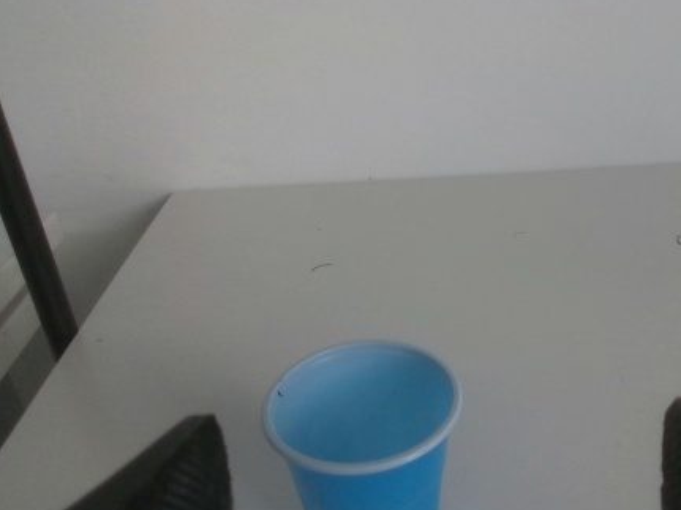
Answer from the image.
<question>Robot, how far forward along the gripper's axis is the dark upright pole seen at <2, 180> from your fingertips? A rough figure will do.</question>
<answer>about 12 in</answer>
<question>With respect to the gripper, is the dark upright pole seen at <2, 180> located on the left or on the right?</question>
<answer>left</answer>
